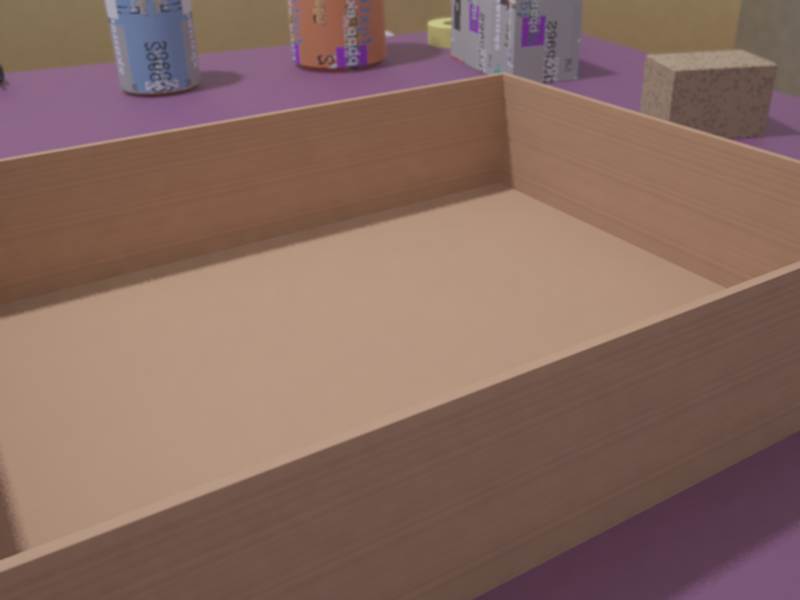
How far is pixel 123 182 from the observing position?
363 mm

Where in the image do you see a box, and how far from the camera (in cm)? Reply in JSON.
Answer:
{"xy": [710, 91], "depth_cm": 52.9}

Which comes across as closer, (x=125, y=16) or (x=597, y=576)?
(x=597, y=576)

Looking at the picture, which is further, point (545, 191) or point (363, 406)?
point (545, 191)

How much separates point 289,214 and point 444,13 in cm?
387.7

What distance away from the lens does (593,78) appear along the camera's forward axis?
2.308ft

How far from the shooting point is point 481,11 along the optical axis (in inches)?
27.97

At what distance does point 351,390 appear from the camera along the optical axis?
11.53 inches

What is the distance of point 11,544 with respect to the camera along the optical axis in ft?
0.755

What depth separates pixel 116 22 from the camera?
656 mm

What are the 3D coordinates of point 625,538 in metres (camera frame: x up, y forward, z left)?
(-0.066, 0.231, -0.063)

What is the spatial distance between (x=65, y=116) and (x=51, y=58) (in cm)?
351.9

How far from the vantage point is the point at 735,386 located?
0.786 feet

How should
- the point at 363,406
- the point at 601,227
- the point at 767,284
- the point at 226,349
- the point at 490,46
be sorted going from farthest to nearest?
the point at 490,46 → the point at 601,227 → the point at 226,349 → the point at 363,406 → the point at 767,284

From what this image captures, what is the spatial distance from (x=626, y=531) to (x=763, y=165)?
6.58 inches

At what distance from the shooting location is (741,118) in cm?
54.1

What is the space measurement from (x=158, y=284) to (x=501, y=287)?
15.2cm

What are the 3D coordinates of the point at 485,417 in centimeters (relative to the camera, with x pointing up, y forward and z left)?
(-2.7, 18.8, -1.9)
